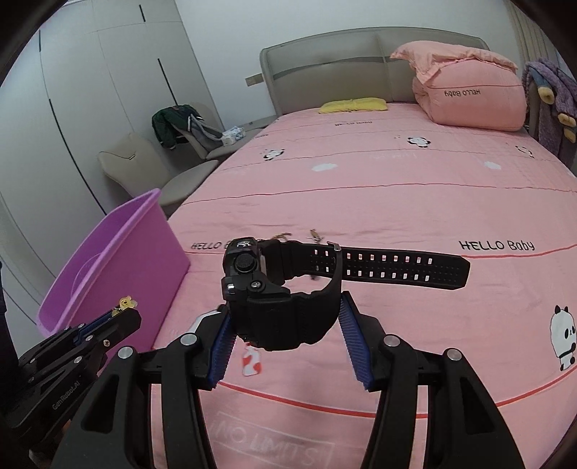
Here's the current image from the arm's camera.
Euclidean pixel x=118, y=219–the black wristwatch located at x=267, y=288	22 inches
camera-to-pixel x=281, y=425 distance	8 inches
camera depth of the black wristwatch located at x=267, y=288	3 inches
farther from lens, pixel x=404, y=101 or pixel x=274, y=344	pixel x=404, y=101
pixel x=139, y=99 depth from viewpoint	42 inches
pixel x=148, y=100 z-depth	45 inches
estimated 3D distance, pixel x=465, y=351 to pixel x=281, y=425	10 inches
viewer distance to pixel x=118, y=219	17 inches
